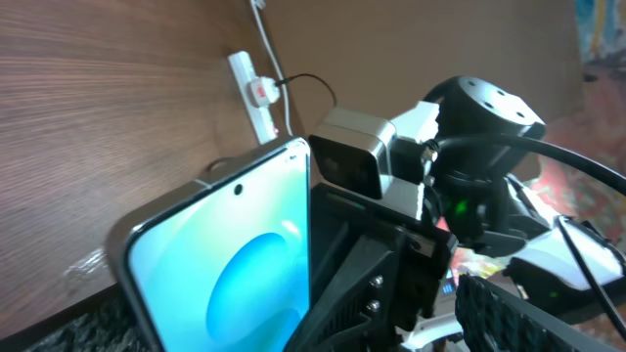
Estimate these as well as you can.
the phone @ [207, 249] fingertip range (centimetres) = 3.3
